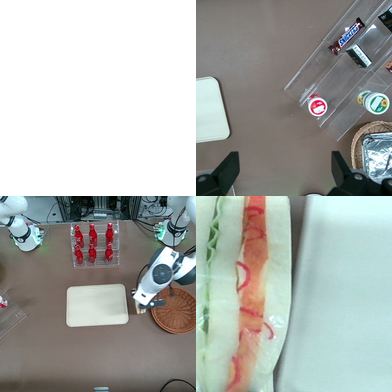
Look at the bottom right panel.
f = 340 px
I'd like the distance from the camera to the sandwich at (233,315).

About 13.3cm.

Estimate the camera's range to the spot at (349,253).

Close to 31.6cm.

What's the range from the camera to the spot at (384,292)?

Somewhere near 33.4cm.

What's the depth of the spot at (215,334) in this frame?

Roughly 13.0cm.

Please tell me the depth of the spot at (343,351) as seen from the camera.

About 35.5cm.

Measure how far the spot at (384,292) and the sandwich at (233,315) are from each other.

Estimated: 22.8cm.

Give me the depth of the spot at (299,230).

Maybe 30.5cm.

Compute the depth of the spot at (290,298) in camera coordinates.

I'd say 13.8cm.

